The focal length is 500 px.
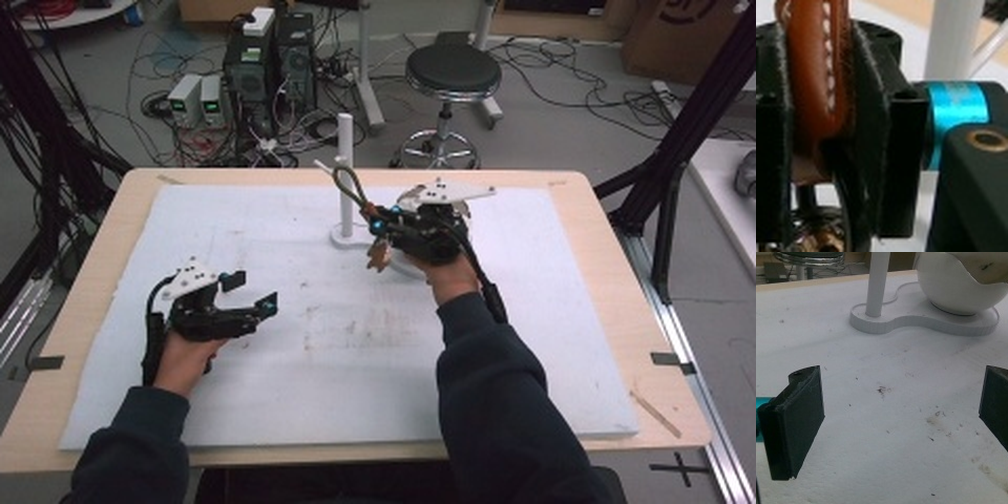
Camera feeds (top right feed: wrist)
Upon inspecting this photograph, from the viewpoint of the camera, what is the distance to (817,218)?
0.105 m

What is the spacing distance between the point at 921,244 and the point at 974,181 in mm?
217

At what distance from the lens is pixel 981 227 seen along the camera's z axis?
0.227 ft

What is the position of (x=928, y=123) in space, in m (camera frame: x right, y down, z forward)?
(0.008, 0.000, 0.091)

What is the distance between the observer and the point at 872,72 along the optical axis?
94mm

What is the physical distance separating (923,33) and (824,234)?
1.144 feet

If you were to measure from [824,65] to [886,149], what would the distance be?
23 millimetres

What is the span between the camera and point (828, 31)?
0.102 m

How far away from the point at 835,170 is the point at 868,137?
0.43 inches

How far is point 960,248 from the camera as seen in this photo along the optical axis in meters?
0.082

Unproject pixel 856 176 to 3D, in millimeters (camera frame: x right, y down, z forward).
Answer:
(-5, 10, 101)

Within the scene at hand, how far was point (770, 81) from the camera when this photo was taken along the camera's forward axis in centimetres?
8.8

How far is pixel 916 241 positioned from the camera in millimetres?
282

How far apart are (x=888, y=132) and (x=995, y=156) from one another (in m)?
0.019

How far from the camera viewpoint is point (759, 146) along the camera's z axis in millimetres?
84

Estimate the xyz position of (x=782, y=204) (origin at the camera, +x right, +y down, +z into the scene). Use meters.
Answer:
(-0.018, 0.014, 0.090)

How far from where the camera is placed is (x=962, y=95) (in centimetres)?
9.5
